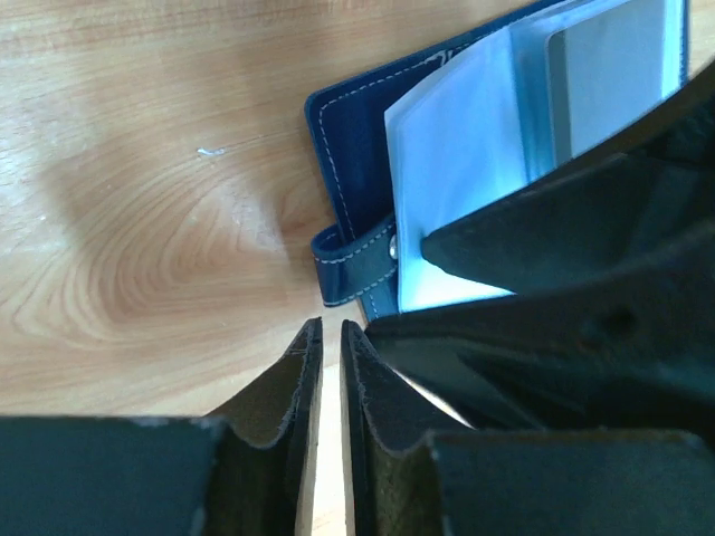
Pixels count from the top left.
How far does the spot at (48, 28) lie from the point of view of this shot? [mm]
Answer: 104 millimetres
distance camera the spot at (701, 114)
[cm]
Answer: 9.7 centimetres
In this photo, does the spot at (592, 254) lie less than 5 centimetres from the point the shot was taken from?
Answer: Nope
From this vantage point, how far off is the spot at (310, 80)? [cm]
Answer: 13.5 centimetres
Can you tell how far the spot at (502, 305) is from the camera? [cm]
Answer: 10.0 centimetres
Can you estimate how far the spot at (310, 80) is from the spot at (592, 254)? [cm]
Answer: 9.0 centimetres
